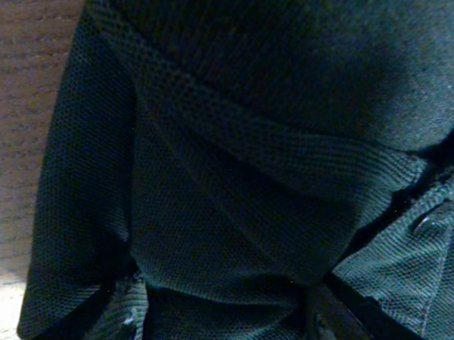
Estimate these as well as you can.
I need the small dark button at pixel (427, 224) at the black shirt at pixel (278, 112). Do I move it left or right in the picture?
left
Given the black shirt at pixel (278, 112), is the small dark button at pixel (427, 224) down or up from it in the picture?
down
